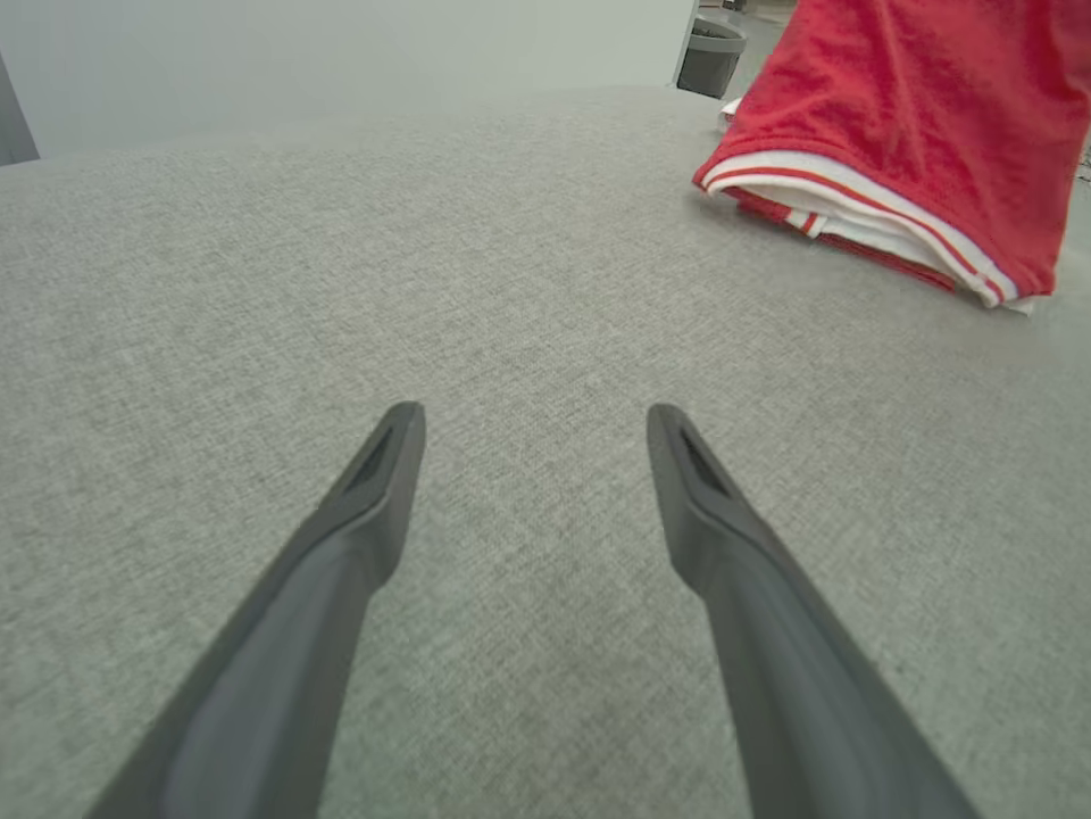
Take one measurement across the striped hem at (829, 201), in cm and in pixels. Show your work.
Actual size ≈ 14.0 cm
Opposite edges: (729, 158), (1010, 278)
Size in pixels = √((1010 − 729)² + (278 − 158)²) = 306 px
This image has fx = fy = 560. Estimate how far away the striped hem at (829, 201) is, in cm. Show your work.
Depth = focal length × actual size / size in pixels = 560 × 14.0 / 306 = 25.6 cm
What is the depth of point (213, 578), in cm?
10.3
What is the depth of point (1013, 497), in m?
0.164
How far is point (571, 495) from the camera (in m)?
0.131
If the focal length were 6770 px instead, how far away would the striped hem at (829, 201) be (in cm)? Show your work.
Depth = focal length × actual size / size in pixels = 6770 × 14.0 / 306 = 309.7 cm
